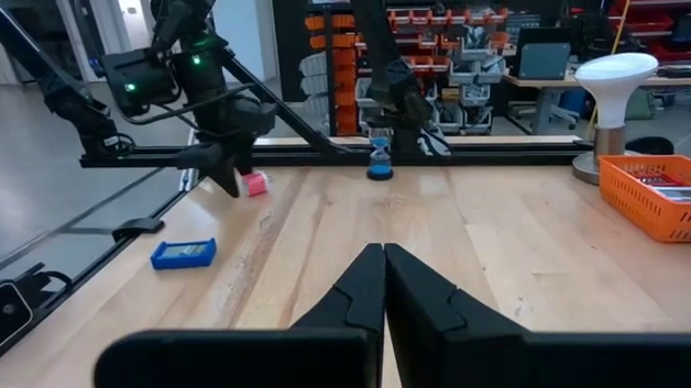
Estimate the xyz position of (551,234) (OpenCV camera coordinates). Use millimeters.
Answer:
(251, 50, 429)

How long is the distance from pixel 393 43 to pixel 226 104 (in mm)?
281

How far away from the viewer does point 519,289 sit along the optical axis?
0.344 meters

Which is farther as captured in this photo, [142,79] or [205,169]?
[205,169]

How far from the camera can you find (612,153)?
21.35 inches

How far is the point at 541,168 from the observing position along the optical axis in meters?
0.619

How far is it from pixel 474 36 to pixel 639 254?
193.0 centimetres

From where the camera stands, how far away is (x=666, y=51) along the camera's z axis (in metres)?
3.577

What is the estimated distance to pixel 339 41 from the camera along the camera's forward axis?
2.467m

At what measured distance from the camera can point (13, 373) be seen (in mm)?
280

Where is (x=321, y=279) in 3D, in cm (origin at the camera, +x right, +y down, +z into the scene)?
(-2.5, 8.9, 36.9)

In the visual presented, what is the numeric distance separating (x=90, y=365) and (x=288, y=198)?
1.057 ft

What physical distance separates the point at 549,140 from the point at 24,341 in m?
0.855

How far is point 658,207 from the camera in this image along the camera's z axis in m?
0.395

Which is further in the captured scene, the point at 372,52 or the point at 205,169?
the point at 372,52

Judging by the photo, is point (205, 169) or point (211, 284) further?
point (205, 169)

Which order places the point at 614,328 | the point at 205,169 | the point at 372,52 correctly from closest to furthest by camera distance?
the point at 614,328 < the point at 205,169 < the point at 372,52

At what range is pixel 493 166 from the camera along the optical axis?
64.0cm

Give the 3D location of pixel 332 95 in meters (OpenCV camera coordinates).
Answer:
(-0.095, -0.740, 2.667)

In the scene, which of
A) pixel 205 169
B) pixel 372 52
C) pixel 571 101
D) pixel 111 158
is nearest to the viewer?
pixel 205 169

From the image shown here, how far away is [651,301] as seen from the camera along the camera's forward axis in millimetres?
321

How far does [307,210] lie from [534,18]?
4.265 meters

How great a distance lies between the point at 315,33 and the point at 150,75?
2.384 metres
